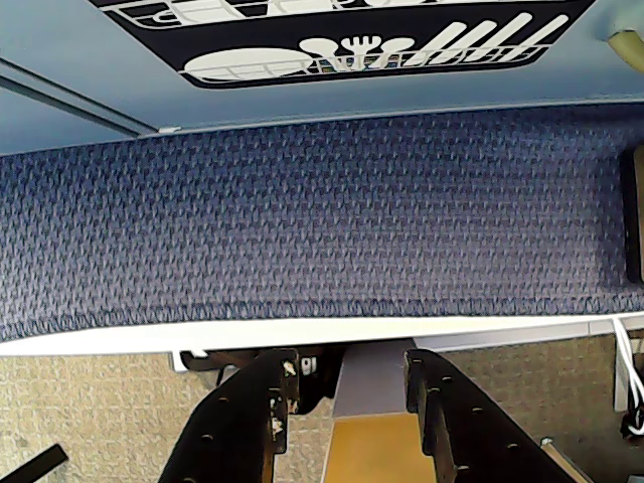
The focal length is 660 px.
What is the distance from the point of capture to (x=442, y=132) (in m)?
0.342
